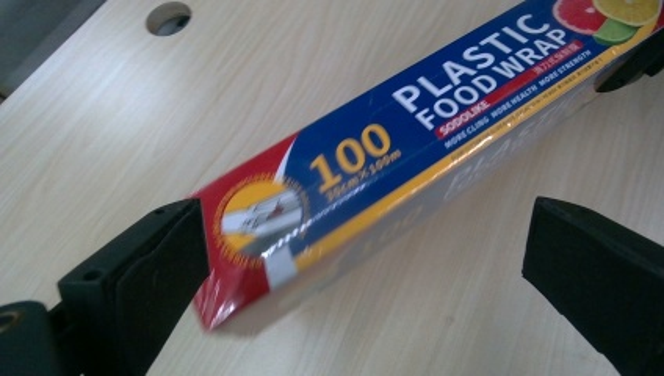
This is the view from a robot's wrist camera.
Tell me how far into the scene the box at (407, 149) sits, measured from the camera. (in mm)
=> 139 millimetres
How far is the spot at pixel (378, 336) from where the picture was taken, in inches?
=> 8.9 inches
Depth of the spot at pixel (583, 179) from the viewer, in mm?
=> 255 millimetres
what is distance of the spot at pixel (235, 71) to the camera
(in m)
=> 0.316 metres
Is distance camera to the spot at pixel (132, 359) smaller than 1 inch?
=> No
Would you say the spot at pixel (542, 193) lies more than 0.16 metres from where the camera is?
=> Yes
